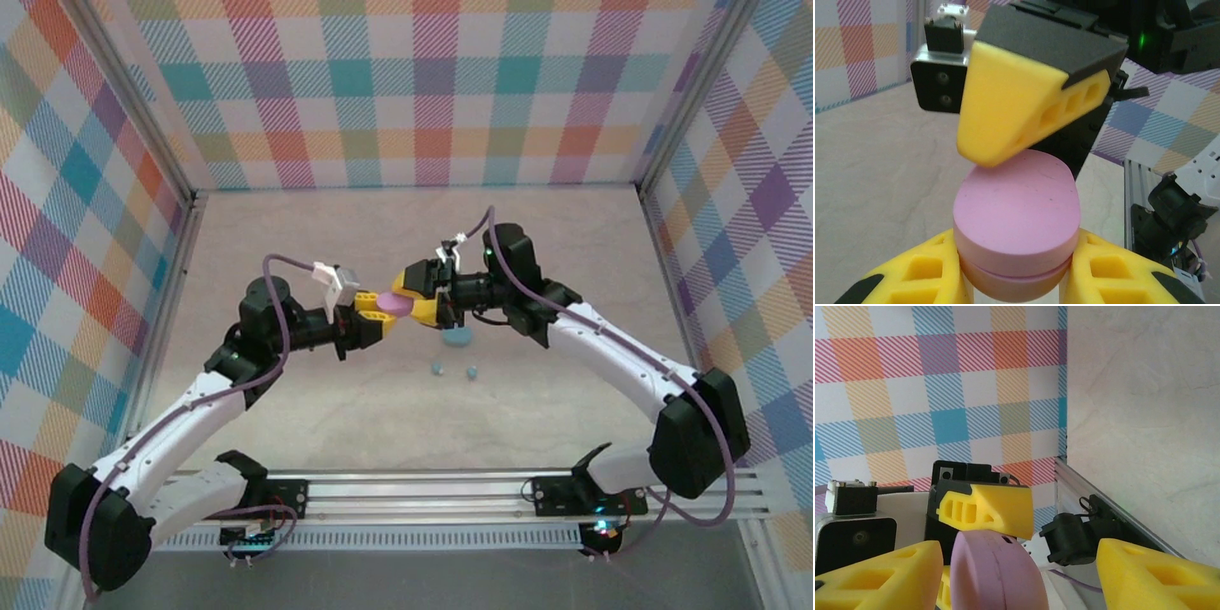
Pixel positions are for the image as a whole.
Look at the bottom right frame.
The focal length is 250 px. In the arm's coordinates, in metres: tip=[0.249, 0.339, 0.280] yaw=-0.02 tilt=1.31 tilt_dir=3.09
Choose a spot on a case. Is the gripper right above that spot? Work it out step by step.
Case: at (995, 572)
Where the gripper would land: (1018, 552)
Offset right in the picture ~ 0.008 m, ignoring height (the point only appears left of the landing spot because of the viewpoint)
Offset up in the picture ~ 0.001 m
Picture right, in the arm's axes = (cos(yaw), sin(yaw)) = (cos(-0.02), sin(-0.02)) = (1.000, -0.020)
Picture up, in the arm's axes = (-sin(yaw), cos(yaw)) = (0.020, 1.000)
Move = offset right * picture right + offset up * picture up = 0.008 * (1.000, -0.020) + 0.001 * (0.020, 1.000) = (0.008, 0.001) m
Goal = tip + move = (0.249, 0.339) + (0.008, 0.001) = (0.257, 0.340) m
Length of the move = sqrt(0.008**2 + 0.001**2) = 0.008 m
Lined up (within 0.02 m)? 0.008 < 0.02, so yes
